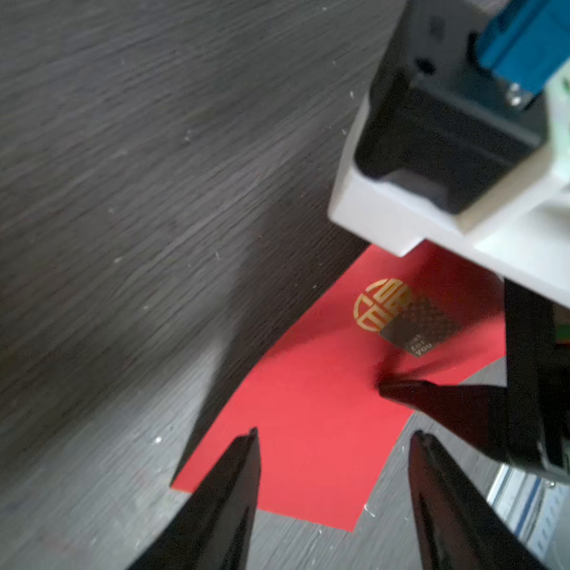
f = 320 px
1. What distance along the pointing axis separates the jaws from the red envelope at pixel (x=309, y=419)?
approximately 47 millimetres
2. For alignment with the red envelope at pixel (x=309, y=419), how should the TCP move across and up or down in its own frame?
9 millimetres left; 41 millimetres down
